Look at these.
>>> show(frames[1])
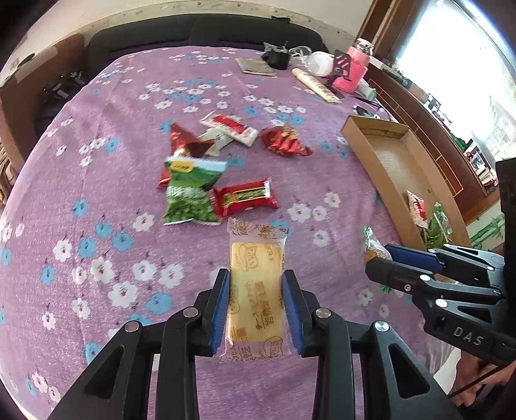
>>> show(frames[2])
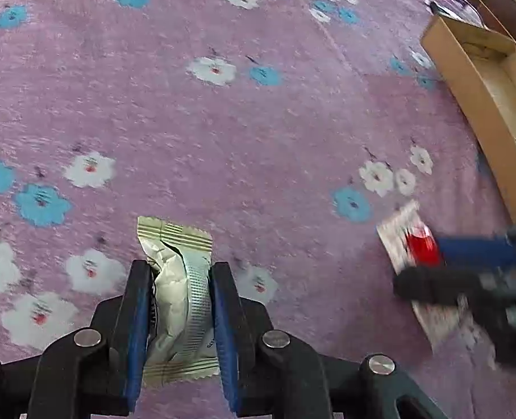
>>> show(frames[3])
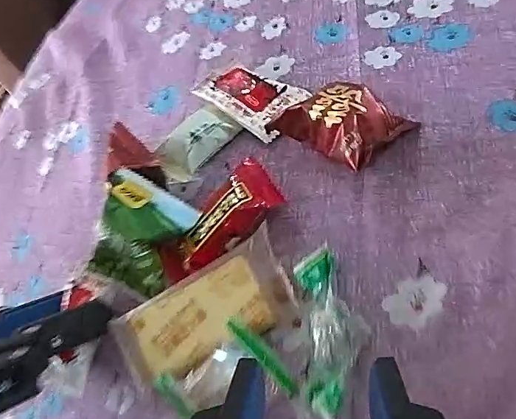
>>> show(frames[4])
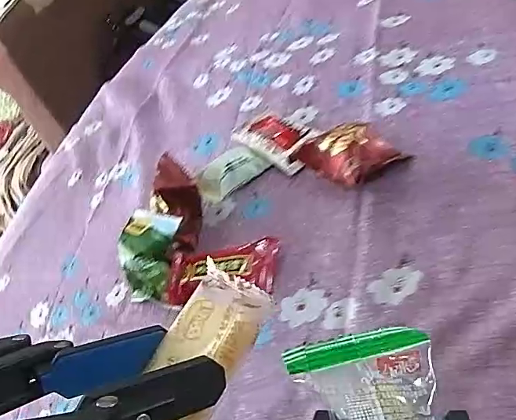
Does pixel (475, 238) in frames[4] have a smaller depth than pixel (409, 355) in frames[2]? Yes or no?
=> No.
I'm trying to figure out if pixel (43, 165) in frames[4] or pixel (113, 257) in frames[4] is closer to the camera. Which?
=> Pixel (113, 257) in frames[4].
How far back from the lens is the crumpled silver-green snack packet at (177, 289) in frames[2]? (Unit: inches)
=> 4.1 inches.
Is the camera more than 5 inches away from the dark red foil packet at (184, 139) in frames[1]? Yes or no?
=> Yes.
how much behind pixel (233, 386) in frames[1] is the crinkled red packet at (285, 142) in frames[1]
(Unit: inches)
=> 4.3 inches.
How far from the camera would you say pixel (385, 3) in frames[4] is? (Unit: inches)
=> 17.1 inches.
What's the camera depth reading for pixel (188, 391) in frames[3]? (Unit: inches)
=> 6.9 inches.
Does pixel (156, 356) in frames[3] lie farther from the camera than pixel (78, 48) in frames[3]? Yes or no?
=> No.
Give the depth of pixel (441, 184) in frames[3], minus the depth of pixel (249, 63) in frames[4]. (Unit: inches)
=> -10.6 inches.
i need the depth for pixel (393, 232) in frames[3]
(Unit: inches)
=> 7.5 inches.
